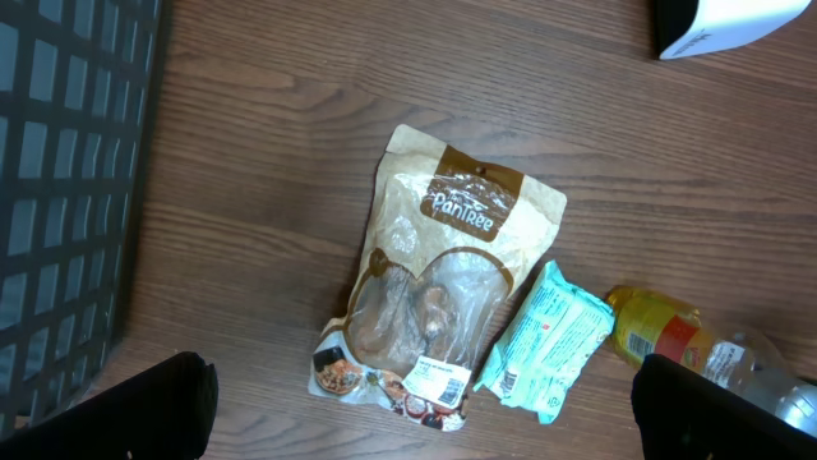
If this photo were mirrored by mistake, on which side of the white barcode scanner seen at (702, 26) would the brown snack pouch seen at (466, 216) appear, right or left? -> right
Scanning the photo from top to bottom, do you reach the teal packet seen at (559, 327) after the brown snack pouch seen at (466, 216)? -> yes
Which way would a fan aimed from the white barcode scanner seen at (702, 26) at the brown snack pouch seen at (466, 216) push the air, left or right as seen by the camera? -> left
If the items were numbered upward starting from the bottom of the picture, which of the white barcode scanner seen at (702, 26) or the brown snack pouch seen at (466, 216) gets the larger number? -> the white barcode scanner
